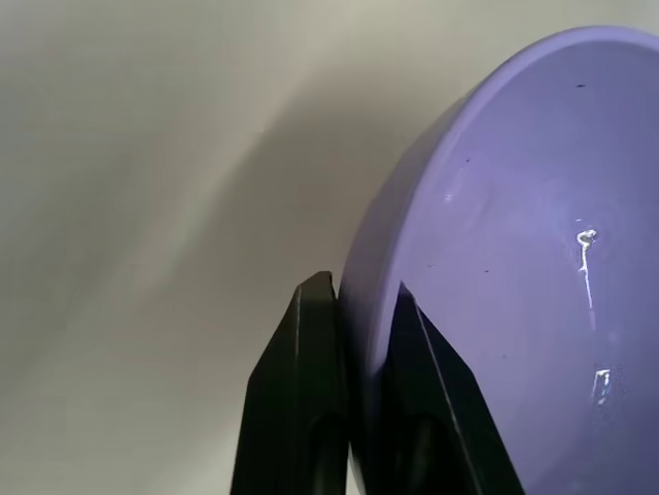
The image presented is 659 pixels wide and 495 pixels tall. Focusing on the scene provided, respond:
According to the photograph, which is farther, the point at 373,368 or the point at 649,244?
the point at 649,244

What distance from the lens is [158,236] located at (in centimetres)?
14.6

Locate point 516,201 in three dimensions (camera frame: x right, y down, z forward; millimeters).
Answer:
(62, -15, 131)

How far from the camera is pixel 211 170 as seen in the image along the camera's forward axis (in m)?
0.15

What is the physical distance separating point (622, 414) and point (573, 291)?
0.05 m

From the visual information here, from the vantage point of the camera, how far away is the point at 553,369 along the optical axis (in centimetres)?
14.5

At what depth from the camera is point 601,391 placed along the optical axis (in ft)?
0.50

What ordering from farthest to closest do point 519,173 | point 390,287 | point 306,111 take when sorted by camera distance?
point 306,111 > point 519,173 > point 390,287

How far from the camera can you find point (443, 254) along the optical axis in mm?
122

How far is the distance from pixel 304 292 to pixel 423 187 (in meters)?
0.03

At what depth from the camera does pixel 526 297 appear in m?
0.14

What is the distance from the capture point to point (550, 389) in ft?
0.48

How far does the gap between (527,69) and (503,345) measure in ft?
0.30

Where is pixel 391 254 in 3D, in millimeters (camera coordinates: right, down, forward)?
(11, 1, 64)

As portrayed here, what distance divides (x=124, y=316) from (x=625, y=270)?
180mm

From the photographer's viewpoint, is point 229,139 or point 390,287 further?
point 229,139

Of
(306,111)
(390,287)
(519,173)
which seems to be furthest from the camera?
(306,111)

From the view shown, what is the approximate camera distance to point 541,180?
0.426 ft

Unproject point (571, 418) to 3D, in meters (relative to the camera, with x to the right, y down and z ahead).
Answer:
(0.092, 0.063, 0.149)

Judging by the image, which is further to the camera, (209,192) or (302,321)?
(209,192)

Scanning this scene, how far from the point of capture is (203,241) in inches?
5.87

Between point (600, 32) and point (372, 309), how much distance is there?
6.7 cm
